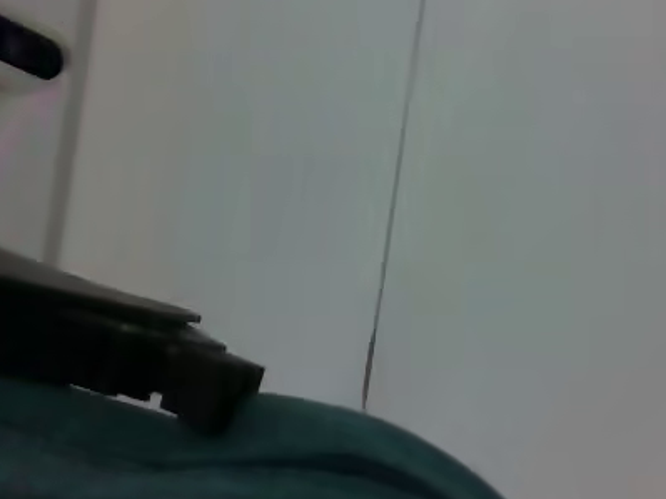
Operator: i need the depth for pixel (x=656, y=196)
(in centimeters)
Robot: 52.8 cm
Operator: closer to camera: pixel (x=516, y=341) or pixel (x=291, y=246)?
Robot: Pixel (x=516, y=341)
Operator: What is the depth value of pixel (x=206, y=284), in centimeters?
Robot: 96.6 cm
Operator: What's the distance from my viewpoint to pixel (x=459, y=271), in centimeters?
Robot: 65.9 cm
Operator: Depth to pixel (x=49, y=14), please. (in centimeters)
Robot: 142.3 cm
Operator: How far does pixel (x=291, y=246) sit from pixel (x=206, y=284), in centimeters?
Robot: 15.6 cm
Operator: What depth would a depth sensor at the camera report for pixel (x=354, y=357), in centimeters?
Robot: 75.5 cm
